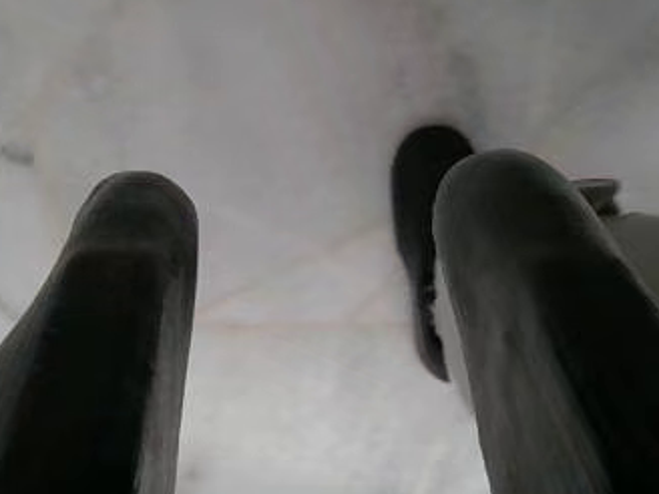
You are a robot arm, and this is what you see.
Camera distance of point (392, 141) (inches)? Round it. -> 25 inches
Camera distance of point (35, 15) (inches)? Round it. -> 25 inches
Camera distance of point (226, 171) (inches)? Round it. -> 25 inches
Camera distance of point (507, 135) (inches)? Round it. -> 24 inches
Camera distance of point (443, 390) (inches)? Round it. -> 26 inches
